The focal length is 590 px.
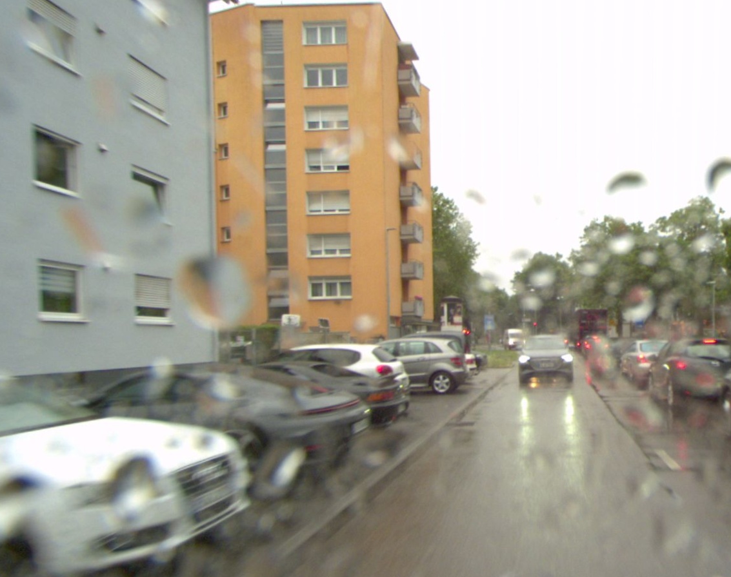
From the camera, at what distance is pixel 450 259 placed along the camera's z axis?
204 ft

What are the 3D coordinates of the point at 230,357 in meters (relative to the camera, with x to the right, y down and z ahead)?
(-4.25, 2.45, 22.50)

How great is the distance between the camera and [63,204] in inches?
603

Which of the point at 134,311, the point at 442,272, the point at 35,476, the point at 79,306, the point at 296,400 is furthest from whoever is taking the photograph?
the point at 442,272

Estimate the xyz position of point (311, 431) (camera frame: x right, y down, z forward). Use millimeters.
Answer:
(-486, 1522, 6588)

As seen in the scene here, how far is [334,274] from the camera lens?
40721 millimetres

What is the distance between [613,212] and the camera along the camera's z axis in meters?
66.1

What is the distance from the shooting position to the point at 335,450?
6.62 meters

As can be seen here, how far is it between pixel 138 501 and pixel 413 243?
1651 inches

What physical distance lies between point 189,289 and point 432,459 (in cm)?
1265

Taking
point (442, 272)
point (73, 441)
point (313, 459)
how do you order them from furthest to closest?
1. point (442, 272)
2. point (313, 459)
3. point (73, 441)

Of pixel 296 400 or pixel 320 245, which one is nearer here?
pixel 296 400

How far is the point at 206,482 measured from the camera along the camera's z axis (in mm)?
4875

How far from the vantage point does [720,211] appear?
44.7m

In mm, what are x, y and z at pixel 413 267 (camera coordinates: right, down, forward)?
(3759, -1547, 43010)

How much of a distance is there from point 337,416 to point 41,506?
3.23 meters

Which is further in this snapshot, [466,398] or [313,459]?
[466,398]

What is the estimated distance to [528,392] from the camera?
18330mm

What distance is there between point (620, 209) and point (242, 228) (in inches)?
1742

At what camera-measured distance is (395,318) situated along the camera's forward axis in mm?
42289

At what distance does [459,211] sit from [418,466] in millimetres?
61295

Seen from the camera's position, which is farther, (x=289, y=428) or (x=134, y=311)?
(x=134, y=311)

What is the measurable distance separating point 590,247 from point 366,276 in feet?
122
